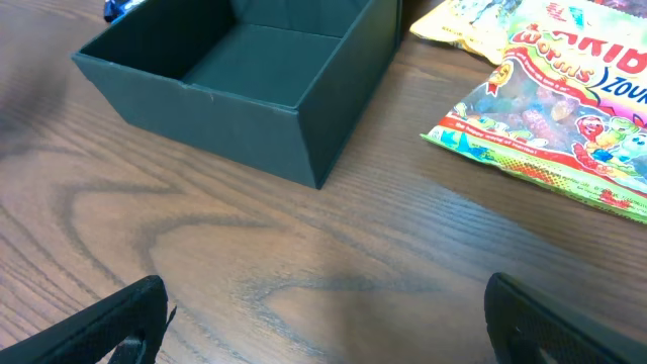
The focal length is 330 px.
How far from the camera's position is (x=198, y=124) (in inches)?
9.49

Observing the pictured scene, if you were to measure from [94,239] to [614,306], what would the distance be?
0.333 meters

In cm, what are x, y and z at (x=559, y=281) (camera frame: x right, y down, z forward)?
(13.5, 5.7, 18.3)

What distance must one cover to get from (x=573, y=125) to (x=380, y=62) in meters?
0.150

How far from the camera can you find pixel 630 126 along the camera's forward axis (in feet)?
0.676

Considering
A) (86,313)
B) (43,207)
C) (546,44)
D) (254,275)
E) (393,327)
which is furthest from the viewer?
(43,207)

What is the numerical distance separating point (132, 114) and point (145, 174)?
54 mm

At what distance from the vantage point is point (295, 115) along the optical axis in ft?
0.594

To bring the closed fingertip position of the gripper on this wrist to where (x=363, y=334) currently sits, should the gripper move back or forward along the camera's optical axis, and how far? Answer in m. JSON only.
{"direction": "forward", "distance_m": 0.087}

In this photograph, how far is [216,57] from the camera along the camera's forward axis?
0.353 meters

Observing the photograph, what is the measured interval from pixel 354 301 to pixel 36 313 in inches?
8.25

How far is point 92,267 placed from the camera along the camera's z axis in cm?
22.9

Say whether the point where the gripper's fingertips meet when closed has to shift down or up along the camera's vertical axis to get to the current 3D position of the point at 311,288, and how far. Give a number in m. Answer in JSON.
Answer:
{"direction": "down", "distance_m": 0.031}

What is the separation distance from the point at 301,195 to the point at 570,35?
0.224 metres

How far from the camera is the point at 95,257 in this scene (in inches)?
9.19

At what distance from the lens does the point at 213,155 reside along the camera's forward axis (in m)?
0.274

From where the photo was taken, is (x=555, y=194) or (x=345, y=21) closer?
(x=555, y=194)

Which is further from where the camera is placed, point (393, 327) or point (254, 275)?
point (254, 275)

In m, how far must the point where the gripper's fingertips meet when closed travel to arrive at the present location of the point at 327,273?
0.112

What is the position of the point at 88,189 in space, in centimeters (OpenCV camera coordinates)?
(-19.4, 0.8, 27.2)

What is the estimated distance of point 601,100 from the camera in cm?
21.7

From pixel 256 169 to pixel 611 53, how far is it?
0.260 metres

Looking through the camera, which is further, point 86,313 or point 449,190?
point 449,190

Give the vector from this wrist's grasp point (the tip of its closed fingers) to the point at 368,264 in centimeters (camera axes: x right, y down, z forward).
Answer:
(3.0, 1.7, 10.9)

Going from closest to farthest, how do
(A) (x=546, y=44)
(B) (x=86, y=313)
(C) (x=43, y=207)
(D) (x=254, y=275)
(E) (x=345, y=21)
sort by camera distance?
(B) (x=86, y=313), (D) (x=254, y=275), (A) (x=546, y=44), (C) (x=43, y=207), (E) (x=345, y=21)

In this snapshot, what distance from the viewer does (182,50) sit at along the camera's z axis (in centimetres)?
32.5

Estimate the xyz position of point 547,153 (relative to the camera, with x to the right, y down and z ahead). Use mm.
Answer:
(144, -17, 207)
